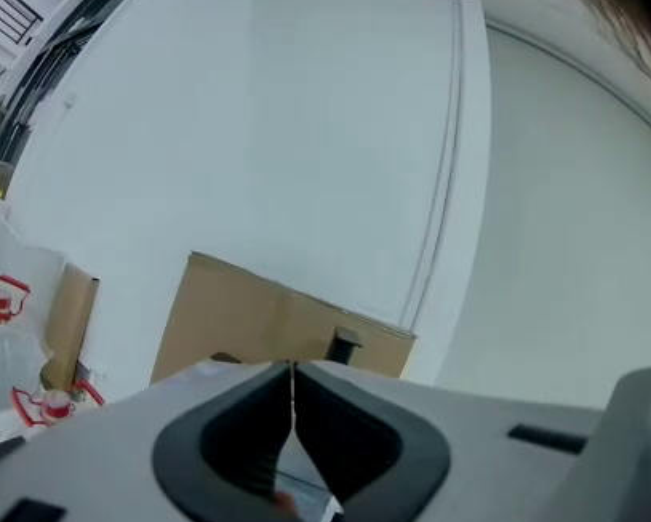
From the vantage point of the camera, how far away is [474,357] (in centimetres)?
73.1

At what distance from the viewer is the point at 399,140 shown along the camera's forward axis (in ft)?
2.071

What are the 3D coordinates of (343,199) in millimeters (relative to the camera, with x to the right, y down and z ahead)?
(48, -160, 618)

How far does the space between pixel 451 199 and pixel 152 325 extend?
0.907 m

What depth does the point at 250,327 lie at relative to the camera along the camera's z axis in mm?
566

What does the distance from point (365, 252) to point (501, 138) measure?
0.811 meters

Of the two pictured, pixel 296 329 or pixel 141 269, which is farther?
pixel 141 269

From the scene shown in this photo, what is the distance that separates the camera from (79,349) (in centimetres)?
58.7

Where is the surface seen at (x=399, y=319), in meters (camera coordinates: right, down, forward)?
(0.178, 0.140, 0.572)

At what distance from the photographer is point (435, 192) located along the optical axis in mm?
606

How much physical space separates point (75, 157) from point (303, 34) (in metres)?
1.174

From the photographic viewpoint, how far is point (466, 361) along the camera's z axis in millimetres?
732

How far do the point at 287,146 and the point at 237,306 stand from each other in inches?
18.47

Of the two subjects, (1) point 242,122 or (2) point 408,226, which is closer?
(2) point 408,226

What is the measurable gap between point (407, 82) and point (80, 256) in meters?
1.333

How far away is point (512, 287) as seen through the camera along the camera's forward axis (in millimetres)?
750

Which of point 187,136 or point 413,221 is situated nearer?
point 413,221

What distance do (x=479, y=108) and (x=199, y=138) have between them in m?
0.897

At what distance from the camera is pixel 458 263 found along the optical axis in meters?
0.562

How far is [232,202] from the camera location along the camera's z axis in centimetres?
63.3

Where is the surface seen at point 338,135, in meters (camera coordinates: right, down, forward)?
(0.043, -0.359, 0.642)
